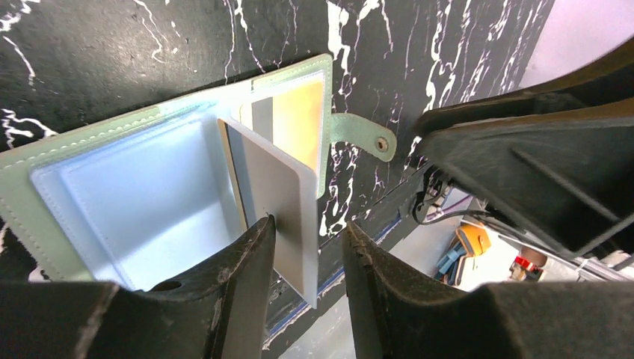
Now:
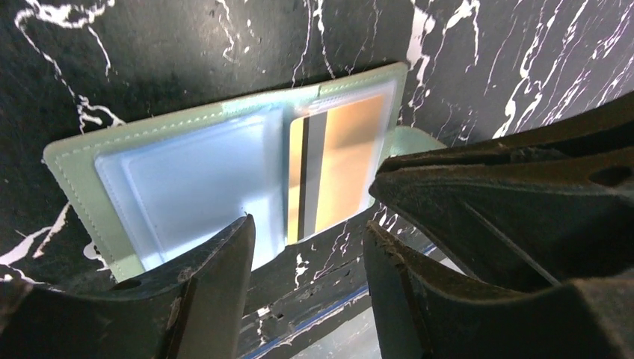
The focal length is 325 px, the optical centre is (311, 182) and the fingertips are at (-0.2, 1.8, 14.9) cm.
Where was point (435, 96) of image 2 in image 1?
[361, 82]
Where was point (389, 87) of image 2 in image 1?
[317, 77]
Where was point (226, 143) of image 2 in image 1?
[167, 143]
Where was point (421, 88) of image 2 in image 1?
[347, 76]
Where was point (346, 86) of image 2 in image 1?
[277, 79]
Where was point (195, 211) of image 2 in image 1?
[147, 218]
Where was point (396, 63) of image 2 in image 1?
[320, 54]
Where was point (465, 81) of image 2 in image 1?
[385, 67]
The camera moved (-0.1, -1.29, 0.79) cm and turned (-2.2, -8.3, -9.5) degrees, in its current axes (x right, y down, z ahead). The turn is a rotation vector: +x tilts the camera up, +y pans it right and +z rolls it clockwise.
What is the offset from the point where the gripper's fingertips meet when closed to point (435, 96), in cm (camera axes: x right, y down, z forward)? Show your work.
Match in image 1: (361, 82)
Lens distortion: small, but the shift is too small to rely on once the turn is undone
Depth ≈ 20.4 cm
Right of the camera ≈ 7.9 cm
Down from the camera ≈ -5.5 cm
From the fingertips = (right, down, depth) − fingertips = (7.9, -5.5, 20.4) − (-0.2, 1.8, 14.9) = (8.1, -7.3, 5.5) cm
Would the fingertips close on that exact spot? no
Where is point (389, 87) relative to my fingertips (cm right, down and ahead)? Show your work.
Match in image 1: (317, 77)
Lens distortion: small
Corrected for the turn = (317, 77) rotated by (2.2, 8.3, 9.5) degrees = (384, 68)
Parallax in y = 68 − 87 = -19 px
Pixels from centre = 68 − 182 = -114 px
Depth = (focal length × move down − pixels from centre × move ahead) ÷ parallax = (325 × (-1.29) − (-114) × 0.79) ÷ (-19) = (-419.25 − (-90.06)) ÷ (-19) = -329.19 ÷ (-19) = 17.3 cm
Right of the camera = (x − centre x) × depth ÷ focal length = (389 − 311) × 17.3 ÷ 325 = 4.2 cm
Down from the camera = (y − centre y) × depth ÷ focal length = (87 − 182) × 17.3 ÷ 325 = -5.1 cm
From the fingertips = (right, down, depth) − fingertips = (4.2, -5.1, 17.3) − (-0.2, 1.8, 14.9) = (4.4, -6.9, 2.4) cm
Would the fingertips close on that exact spot? no
